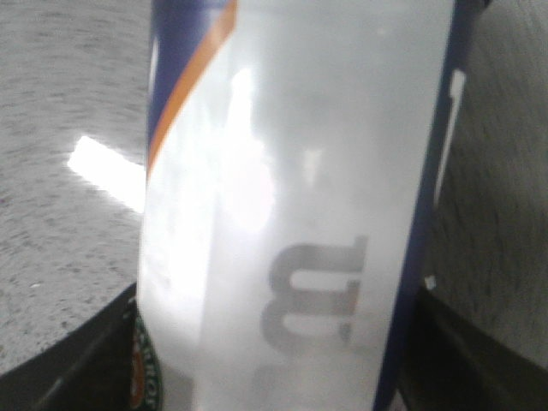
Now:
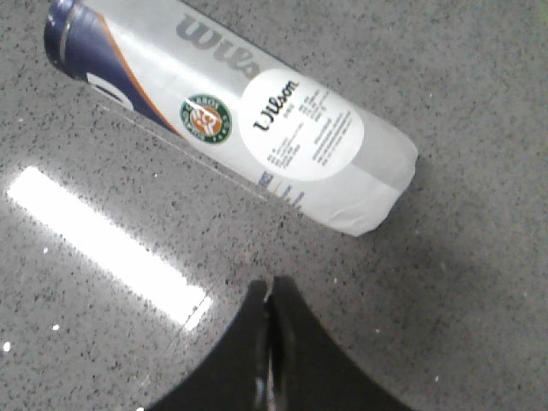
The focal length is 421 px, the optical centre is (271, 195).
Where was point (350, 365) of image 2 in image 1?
on the gripper
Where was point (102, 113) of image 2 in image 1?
out of view
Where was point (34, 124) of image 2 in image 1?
out of view
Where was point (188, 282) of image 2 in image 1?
out of view
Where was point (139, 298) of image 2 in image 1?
out of view
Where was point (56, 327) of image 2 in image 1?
out of view
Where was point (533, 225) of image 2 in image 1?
out of view
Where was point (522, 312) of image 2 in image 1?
out of view
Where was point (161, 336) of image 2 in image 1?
out of view
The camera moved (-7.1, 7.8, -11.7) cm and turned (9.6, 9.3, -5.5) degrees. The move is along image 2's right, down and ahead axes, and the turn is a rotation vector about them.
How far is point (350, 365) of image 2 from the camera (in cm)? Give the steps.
Same point in image 1: it moves with the camera, so can't triangulate
Depth ≈ 7.3 cm
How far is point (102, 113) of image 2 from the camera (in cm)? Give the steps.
Same point in image 1: out of view, so can't triangulate
Depth ≈ 29.2 cm
